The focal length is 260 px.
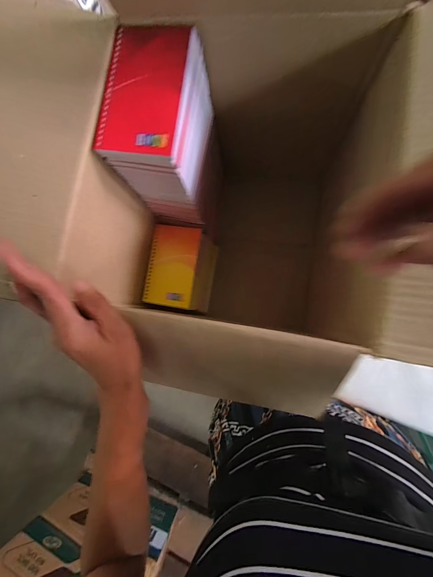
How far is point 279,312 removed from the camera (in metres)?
0.510

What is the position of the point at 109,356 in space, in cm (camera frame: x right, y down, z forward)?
(-9.2, 5.8, 22.7)

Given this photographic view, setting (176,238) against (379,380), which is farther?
(379,380)

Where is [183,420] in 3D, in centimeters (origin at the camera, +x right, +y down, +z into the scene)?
(-16.3, 65.4, 131.1)

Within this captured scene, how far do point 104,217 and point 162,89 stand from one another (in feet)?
0.475

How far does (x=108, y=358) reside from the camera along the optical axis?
227 millimetres

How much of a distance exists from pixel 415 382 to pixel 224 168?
513mm

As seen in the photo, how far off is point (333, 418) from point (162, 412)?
3.884 feet

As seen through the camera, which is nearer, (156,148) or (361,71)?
(156,148)

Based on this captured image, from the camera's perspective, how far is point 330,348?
0.216m

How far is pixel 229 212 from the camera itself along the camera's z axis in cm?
52.3

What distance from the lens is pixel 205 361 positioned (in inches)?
10.75

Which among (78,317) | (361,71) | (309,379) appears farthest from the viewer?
(361,71)

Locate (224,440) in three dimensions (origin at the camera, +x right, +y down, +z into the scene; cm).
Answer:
(1.3, 23.5, 41.0)

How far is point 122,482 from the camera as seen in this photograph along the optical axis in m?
0.278

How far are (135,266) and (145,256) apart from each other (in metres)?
0.030

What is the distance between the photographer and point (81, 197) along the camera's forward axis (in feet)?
0.877

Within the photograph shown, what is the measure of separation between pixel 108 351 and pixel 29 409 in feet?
5.431

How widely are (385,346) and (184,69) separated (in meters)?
0.309

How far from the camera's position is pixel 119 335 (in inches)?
9.11

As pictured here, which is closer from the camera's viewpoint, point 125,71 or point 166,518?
point 125,71

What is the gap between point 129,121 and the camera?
0.857 feet

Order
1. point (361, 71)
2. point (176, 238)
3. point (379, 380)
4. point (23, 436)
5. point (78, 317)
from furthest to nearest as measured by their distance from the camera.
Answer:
point (23, 436), point (379, 380), point (176, 238), point (361, 71), point (78, 317)
